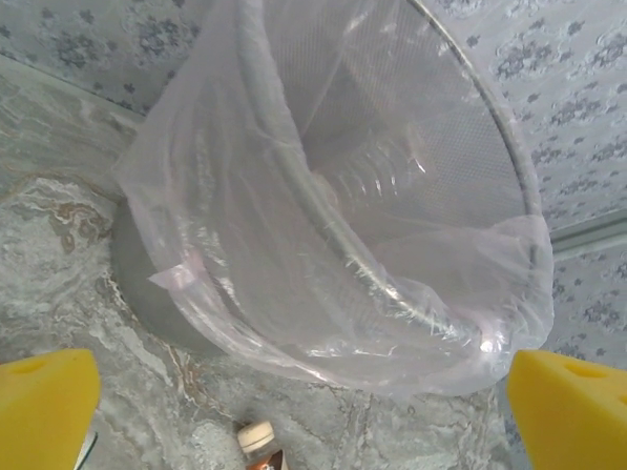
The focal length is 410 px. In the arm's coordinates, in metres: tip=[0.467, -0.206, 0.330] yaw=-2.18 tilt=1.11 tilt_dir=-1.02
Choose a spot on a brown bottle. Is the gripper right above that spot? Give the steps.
Brown bottle: pixel (256, 441)
Spot straight below the gripper: (43, 427)
Gap right in the picture ≈ 0.171 m
Gap up in the picture ≈ -0.005 m
Picture right, in the arm's axes = (cos(yaw), sin(yaw)) = (cos(-2.18), sin(-2.18)) = (-0.572, -0.820)
Picture up, in the arm's axes = (-sin(yaw), cos(yaw)) = (0.820, -0.572)
Move = gap right * picture right + gap up * picture up = 0.171 * (-0.572, -0.820) + (-0.005) * (0.820, -0.572) = (-0.102, -0.137) m
Goal = tip + move = (0.467, -0.206) + (-0.102, -0.137) = (0.365, -0.343) m
Length of the move = sqrt((-0.102)^2 + (-0.137)^2) = 0.171 m
Lined up (within 0.02 m)? 0.171 >= 0.02, so no
